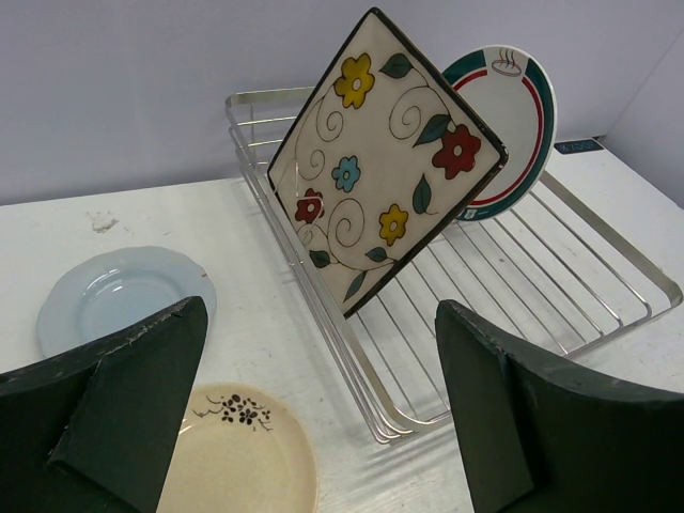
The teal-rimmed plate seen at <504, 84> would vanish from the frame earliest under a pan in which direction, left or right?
left
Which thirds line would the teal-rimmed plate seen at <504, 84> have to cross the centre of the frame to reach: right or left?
left
